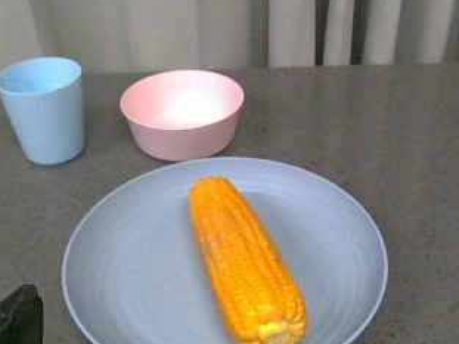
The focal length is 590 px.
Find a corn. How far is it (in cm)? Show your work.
Position in the image: (259, 296)
Endpoints: (211, 282), (277, 249)
Size in the image = sqrt((277 - 211)^2 + (282 - 249)^2) = 74 px
True size: about 4.8 cm
Depth = focal length * true size / size in the image = 590 * 4.8 / 74 = 38.3 cm
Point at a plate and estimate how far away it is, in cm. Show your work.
Position in the image: (137, 291)
Endpoints: (62, 274), (387, 274)
Size in the image = 387 - 62 = 325 px
True size: about 21.7 cm
Depth = focal length * true size / size in the image = 590 * 21.7 / 325 = 39.4 cm
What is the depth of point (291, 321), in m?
0.349
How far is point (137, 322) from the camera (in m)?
0.387
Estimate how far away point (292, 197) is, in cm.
48.1
